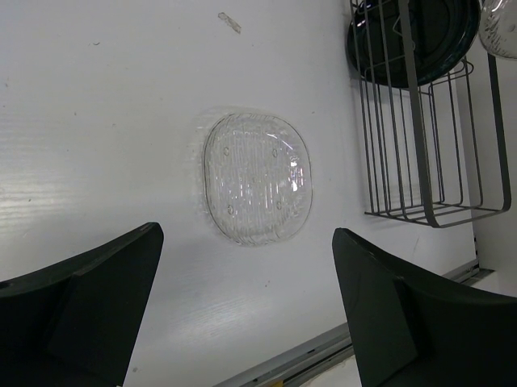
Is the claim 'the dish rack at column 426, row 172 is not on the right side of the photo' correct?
no

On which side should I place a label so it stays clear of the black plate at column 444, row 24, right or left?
left

